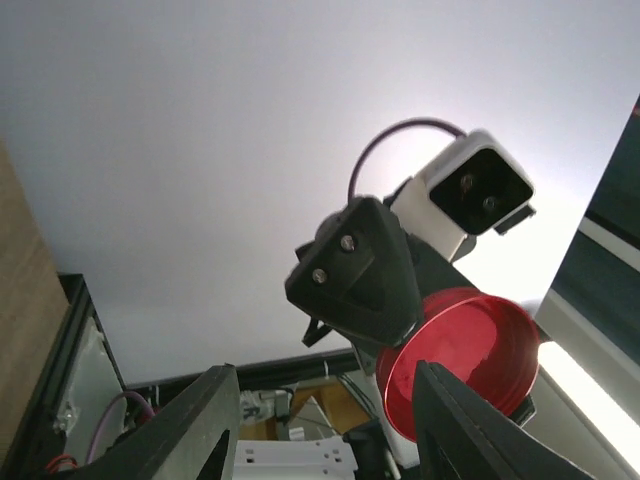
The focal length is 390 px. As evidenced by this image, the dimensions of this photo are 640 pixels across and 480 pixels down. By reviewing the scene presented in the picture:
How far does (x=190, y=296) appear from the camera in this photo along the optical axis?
26.34 inches

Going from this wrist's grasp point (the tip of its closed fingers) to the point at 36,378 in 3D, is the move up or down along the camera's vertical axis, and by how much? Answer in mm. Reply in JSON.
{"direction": "down", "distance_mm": 116}

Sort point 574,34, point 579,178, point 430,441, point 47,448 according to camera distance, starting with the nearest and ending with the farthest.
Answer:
1. point 430,441
2. point 47,448
3. point 574,34
4. point 579,178

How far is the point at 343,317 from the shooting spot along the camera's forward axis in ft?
0.53

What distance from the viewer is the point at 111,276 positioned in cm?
60.7

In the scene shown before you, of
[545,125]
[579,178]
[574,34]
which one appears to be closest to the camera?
[574,34]

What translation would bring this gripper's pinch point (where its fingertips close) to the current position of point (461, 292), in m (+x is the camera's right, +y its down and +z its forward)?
(0.051, -0.016, 0.051)

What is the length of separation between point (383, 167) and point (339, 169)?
74 millimetres

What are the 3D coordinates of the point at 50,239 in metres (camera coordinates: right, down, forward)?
(-0.383, -0.006, 0.543)

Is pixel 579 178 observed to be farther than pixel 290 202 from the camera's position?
Yes

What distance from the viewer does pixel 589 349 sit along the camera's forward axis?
2049 millimetres

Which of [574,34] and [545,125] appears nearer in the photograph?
[574,34]

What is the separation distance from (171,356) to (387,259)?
2.268ft

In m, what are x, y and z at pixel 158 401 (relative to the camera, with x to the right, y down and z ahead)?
(-0.326, 0.311, 0.765)

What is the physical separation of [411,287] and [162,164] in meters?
0.47

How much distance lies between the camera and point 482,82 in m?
0.58

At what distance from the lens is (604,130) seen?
2.271ft

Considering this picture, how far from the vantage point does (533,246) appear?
79.7 cm

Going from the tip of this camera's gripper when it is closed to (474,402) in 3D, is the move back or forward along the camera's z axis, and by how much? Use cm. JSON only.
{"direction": "back", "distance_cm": 2.6}

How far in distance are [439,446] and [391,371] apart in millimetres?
65

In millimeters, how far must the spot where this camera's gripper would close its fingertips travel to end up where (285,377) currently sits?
774

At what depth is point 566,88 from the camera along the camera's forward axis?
623mm

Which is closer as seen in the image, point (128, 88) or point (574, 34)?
point (128, 88)

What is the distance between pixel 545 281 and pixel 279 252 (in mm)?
612

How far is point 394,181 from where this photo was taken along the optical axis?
64.1 cm

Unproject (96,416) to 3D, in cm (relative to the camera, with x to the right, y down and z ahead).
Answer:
(-34.2, 26.0, 58.3)

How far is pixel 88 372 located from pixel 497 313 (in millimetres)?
610
